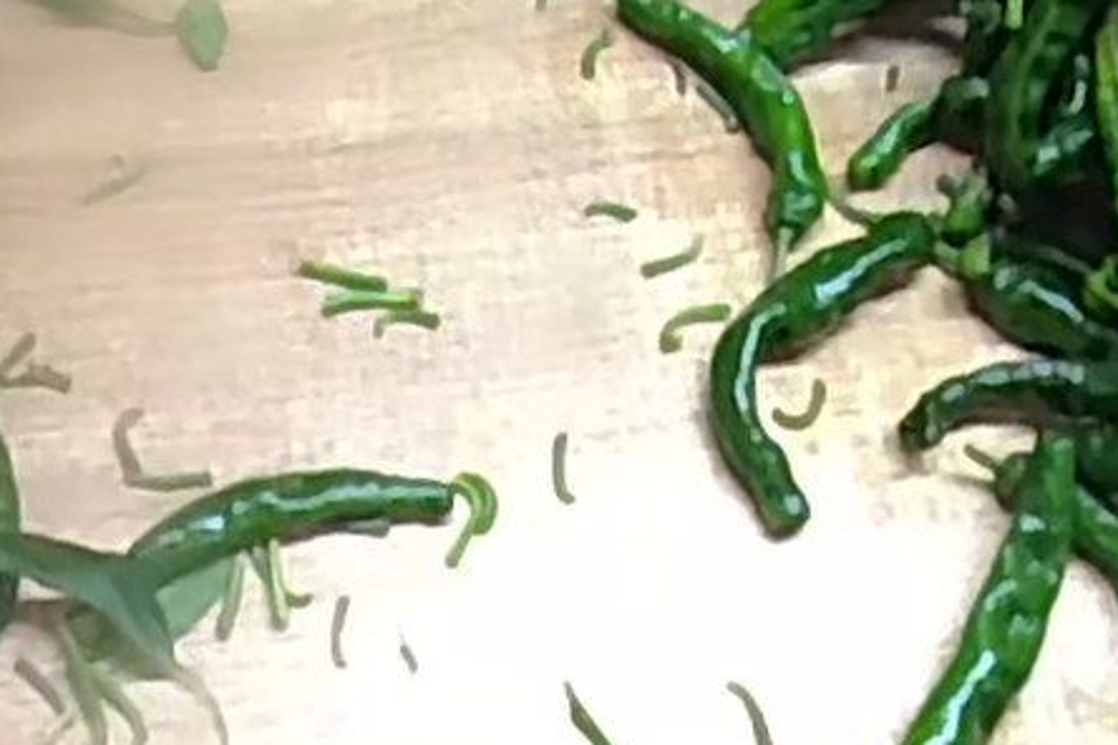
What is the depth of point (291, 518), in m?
0.546
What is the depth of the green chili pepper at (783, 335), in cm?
59.2
